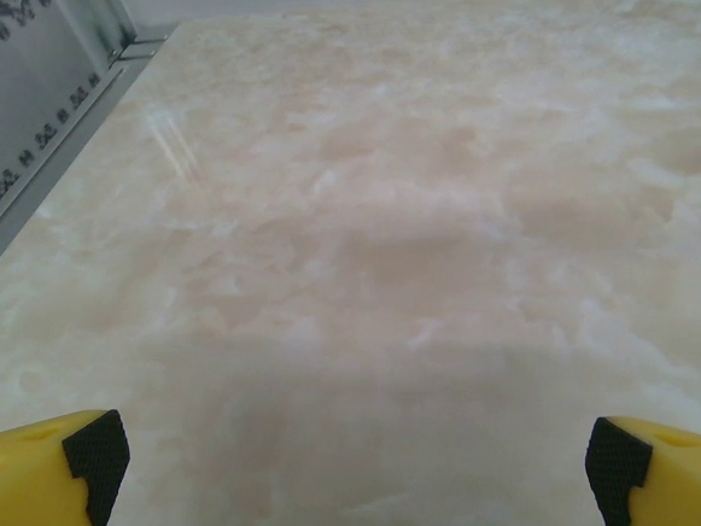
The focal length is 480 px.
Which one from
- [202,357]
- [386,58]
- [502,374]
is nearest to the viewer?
[502,374]

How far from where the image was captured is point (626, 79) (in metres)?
0.264

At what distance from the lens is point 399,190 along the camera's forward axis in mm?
238

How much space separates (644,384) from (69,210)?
293 mm

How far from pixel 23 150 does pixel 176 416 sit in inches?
12.58

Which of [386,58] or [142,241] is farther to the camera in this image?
[386,58]

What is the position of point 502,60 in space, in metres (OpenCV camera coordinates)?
(0.096, -0.127, 0.297)

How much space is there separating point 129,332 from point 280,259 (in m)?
0.073

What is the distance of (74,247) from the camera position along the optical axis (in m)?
0.249

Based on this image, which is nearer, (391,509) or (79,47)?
(391,509)

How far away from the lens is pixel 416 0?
370 millimetres

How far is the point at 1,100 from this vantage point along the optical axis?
0.363 m

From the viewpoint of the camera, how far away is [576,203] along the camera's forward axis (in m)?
0.214

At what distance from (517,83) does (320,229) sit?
0.152m

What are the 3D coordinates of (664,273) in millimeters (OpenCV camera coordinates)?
(123, 4, 184)

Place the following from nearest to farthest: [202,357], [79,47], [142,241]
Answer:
[202,357]
[142,241]
[79,47]

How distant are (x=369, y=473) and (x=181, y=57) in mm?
347

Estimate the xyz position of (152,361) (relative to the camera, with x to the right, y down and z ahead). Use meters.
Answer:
(-0.082, 0.041, 0.196)

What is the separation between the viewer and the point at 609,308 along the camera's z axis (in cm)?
17.8

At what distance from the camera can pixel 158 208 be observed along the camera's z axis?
0.849 ft

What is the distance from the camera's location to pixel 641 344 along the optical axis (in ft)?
0.549

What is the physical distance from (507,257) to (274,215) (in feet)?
0.374
